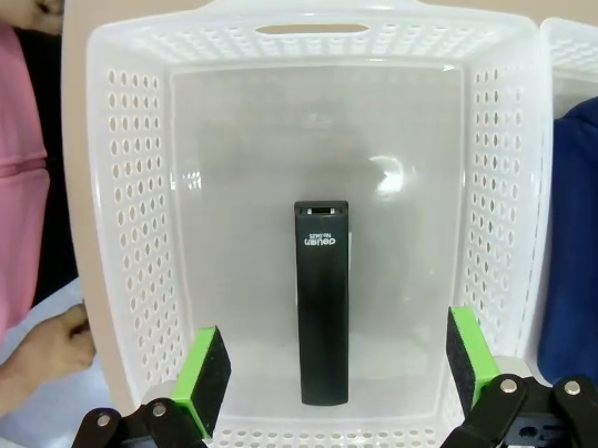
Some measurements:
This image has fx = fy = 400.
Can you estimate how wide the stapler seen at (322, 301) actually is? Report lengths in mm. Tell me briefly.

The stapler seen at (322, 301) is approximately 28 millimeters in width.

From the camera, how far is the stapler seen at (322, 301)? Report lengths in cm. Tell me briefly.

Relative to the camera, the stapler seen at (322, 301) sits at a depth of 21.4 centimeters.

